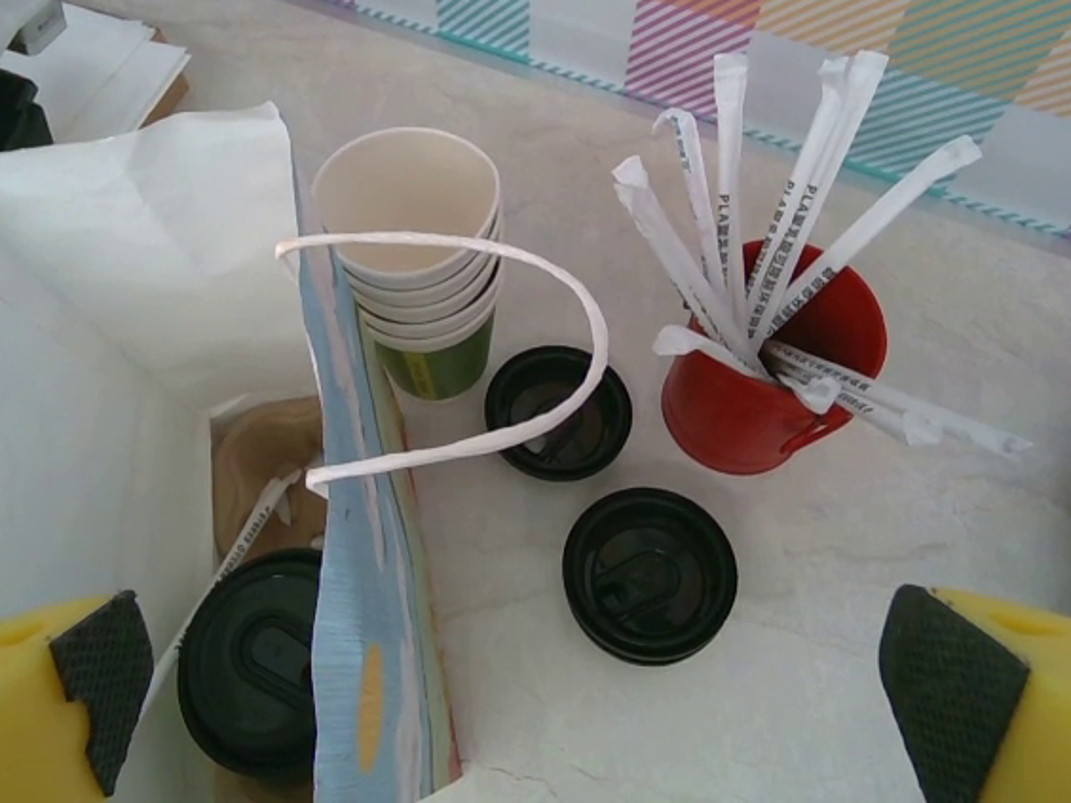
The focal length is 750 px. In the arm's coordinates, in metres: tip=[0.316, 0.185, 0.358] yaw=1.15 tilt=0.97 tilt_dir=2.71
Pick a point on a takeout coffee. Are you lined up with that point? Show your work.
Takeout coffee: at (255, 661)
Going straight down, the gripper lands at: (504, 738)
Offset right in the image ≈ -0.101 m
Offset up in the image ≈ 0.024 m
Image right, in the arm's axes = (cos(yaw), sin(yaw)) = (cos(1.15), sin(1.15)) = (0.408, 0.913)
Image up, in the arm's axes = (-sin(yaw), cos(yaw)) = (-0.913, 0.408)
Move = offset right × image right + offset up × image up = -0.101 × (0.408, 0.913) + 0.024 × (-0.913, 0.408) = (-0.063, -0.082) m
New position = tip + move = (0.316, 0.185) + (-0.063, -0.082) = (0.253, 0.103) m
Distance to move = √((-0.063)² + (-0.082)²) = 0.103 m
Lined up (within 0.02 m)? 0.103 ≥ 0.02, so no
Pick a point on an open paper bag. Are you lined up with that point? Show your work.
Open paper bag: at (359, 652)
Going straight down, the gripper lands at: (504, 738)
Offset right in the image ≈ -0.035 m
Offset up in the image ≈ 0.010 m
Image right, in the arm's axes = (cos(yaw), sin(yaw)) = (cos(1.15), sin(1.15)) = (0.408, 0.913)
Image up, in the arm's axes = (-sin(yaw), cos(yaw)) = (-0.913, 0.408)
Move = offset right × image right + offset up × image up = -0.035 × (0.408, 0.913) + 0.010 × (-0.913, 0.408) = (-0.023, -0.028) m
New position = tip + move = (0.316, 0.185) + (-0.023, -0.028) = (0.293, 0.157) m
Distance to move = √((-0.023)² + (-0.028)²) = 0.036 m
Lined up (within 0.02 m)? 0.036 ≥ 0.02, so no
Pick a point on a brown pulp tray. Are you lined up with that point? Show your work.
Brown pulp tray: at (264, 452)
Going straight down, the gripper lands at: (504, 738)
Offset right in the image ≈ -0.142 m
Offset up in the image ≈ 0.150 m
Image right, in the arm's axes = (cos(yaw), sin(yaw)) = (cos(1.15), sin(1.15)) = (0.408, 0.913)
Image up, in the arm's axes = (-sin(yaw), cos(yaw)) = (-0.913, 0.408)
Move = offset right × image right + offset up × image up = -0.142 × (0.408, 0.913) + 0.150 × (-0.913, 0.408) = (-0.195, -0.068) m
New position = tip + move = (0.316, 0.185) + (-0.195, -0.068) = (0.121, 0.117) m
Distance to move = √((-0.195)² + (-0.068)²) = 0.207 m
Lined up (within 0.02 m)? 0.207 ≥ 0.02, so no
